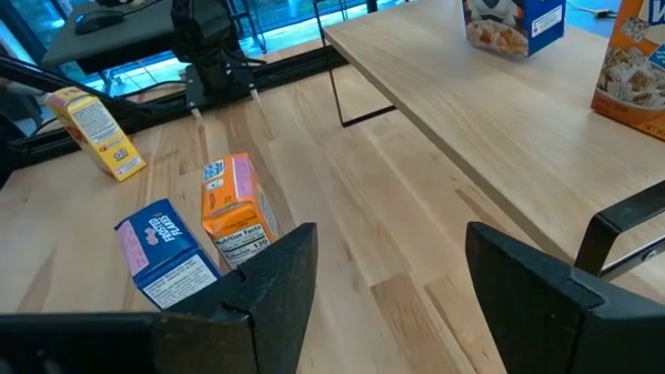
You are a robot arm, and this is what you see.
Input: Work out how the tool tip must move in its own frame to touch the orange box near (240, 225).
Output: 10.0 cm left, 7.3 cm down and 13.8 cm forward
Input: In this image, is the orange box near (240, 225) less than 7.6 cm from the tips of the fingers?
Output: No
